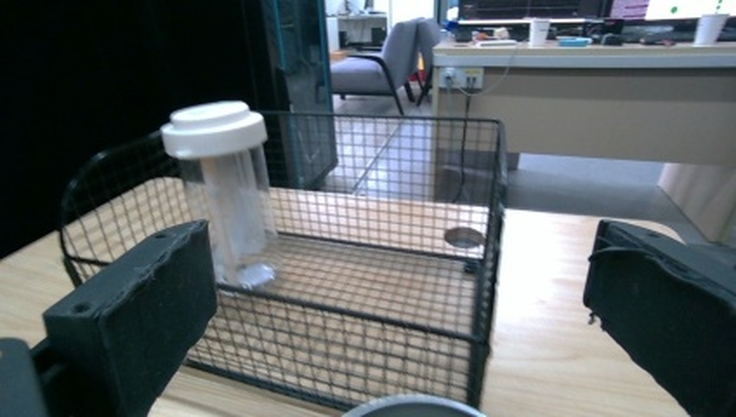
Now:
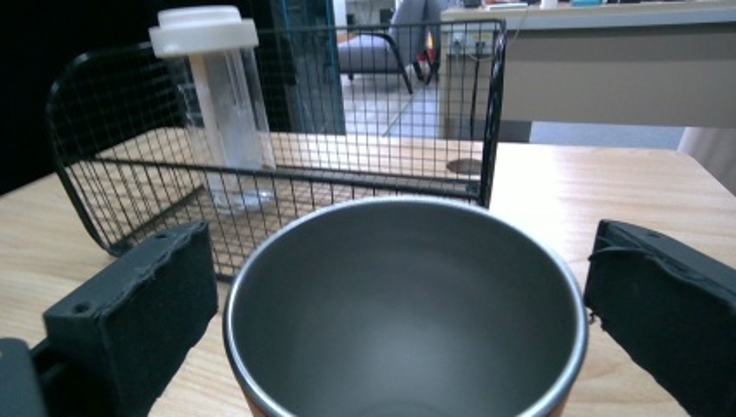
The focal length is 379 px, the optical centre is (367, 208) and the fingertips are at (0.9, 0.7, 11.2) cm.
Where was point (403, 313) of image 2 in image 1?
out of view
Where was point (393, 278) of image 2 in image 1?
out of view
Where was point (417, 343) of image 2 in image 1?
out of view
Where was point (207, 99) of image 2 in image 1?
[215, 197]
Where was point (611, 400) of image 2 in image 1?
out of view
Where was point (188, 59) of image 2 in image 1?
[199, 160]
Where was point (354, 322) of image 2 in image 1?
out of view
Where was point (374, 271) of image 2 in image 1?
out of view
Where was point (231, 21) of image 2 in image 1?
[243, 124]
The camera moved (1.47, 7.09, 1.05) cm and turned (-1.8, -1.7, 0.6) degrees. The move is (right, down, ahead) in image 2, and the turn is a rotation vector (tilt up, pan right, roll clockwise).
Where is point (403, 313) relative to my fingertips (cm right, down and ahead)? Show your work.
In image 1: out of view, so can't triangulate
Estimated depth: about 15.6 cm
Right of the camera = (x - centre x) * depth / focal length = (403 - 367) * 15.6 / 379 = 1.5 cm
Down from the camera = (y - centre y) * depth / focal length = (313 - 208) * 15.6 / 379 = 4.3 cm
From the fingertips = (right, down, depth) - fingertips = (1.5, 4.3, 15.6) - (0.9, 0.7, 11.2) = (0.6, 3.6, 4.4) cm
Between the fingers? no
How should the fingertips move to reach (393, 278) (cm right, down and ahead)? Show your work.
In image 1: out of view, so can't triangulate
Estimated depth: about 15.5 cm
Right of the camera = (x - centre x) * depth / focal length = (393 - 367) * 15.5 / 379 = 1.1 cm
Down from the camera = (y - centre y) * depth / focal length = (278 - 208) * 15.5 / 379 = 2.9 cm
From the fingertips = (right, down, depth) - fingertips = (1.1, 2.9, 15.5) - (0.9, 0.7, 11.2) = (0.2, 2.2, 4.3) cm
Between the fingers? no
